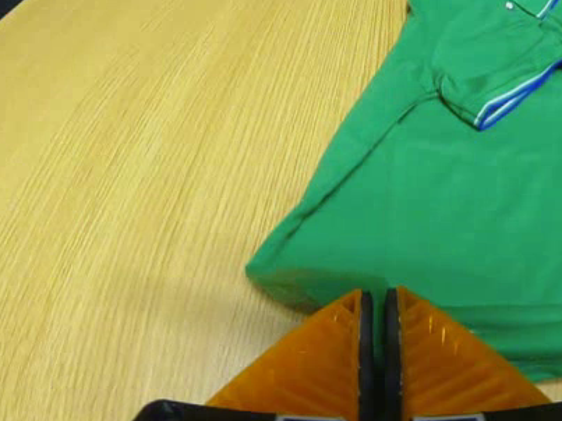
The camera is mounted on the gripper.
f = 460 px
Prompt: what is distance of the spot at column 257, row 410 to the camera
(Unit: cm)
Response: 9.4

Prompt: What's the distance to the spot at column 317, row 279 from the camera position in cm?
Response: 22.8

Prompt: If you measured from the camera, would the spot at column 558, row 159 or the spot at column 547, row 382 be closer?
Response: spot at column 547, row 382

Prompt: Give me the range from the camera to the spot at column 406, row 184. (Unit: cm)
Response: 25.9

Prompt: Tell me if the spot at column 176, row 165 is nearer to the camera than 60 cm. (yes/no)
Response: yes

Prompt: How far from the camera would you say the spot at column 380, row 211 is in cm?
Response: 25.2

